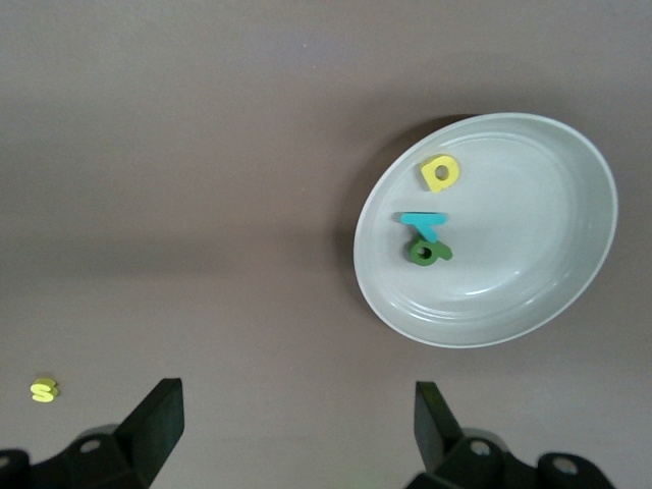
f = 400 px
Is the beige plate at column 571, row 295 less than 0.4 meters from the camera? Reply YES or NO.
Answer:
YES
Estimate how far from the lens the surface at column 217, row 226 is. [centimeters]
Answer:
31.3 centimeters
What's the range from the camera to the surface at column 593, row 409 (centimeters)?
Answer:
41.6 centimeters
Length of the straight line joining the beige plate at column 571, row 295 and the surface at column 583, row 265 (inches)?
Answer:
1.1 inches
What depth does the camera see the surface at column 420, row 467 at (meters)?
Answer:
0.457 meters
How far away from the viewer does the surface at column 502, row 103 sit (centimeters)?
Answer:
27.5 centimeters
